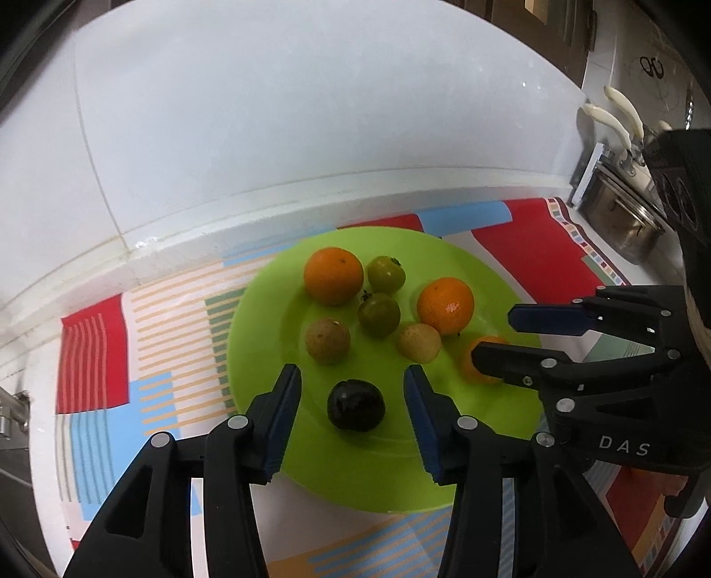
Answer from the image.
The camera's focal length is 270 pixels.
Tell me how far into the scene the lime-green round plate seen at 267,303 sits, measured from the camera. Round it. About 18 cm.
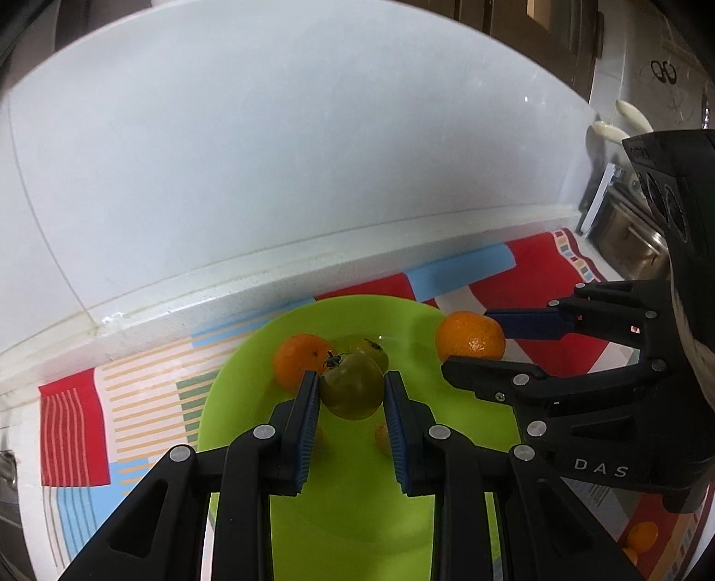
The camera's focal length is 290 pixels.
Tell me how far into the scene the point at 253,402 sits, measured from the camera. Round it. About 16 cm.
